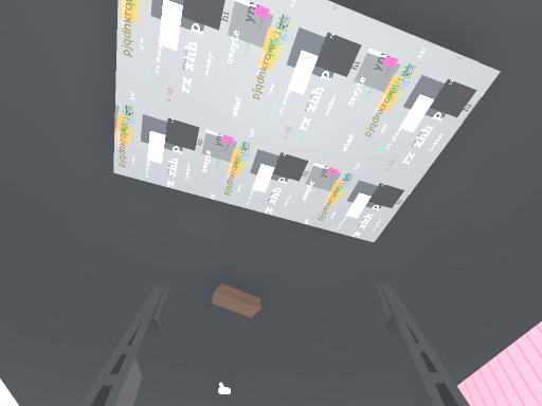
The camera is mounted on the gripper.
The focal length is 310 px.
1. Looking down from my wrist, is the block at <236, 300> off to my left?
Yep.
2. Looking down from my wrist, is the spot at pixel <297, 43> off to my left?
Nope.
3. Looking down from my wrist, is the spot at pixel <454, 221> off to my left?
Nope.
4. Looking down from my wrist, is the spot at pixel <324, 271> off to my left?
Nope.
